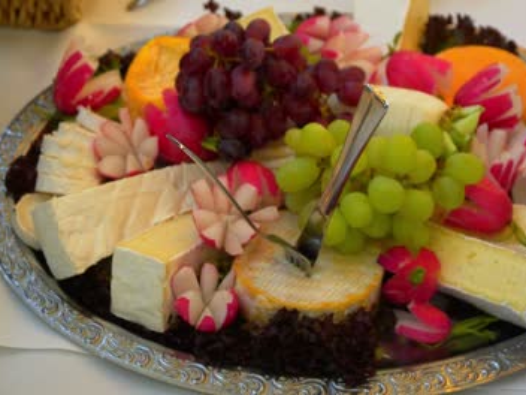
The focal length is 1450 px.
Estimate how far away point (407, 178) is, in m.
0.92
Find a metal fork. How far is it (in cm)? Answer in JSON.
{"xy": [342, 168], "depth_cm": 87.7}
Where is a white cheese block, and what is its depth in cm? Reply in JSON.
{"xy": [109, 216], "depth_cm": 95.3}
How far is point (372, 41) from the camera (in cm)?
111.3
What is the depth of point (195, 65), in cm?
96.5
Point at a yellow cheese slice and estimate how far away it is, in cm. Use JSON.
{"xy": [507, 283], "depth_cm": 91.3}
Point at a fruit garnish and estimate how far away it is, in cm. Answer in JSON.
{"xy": [259, 86], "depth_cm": 97.1}
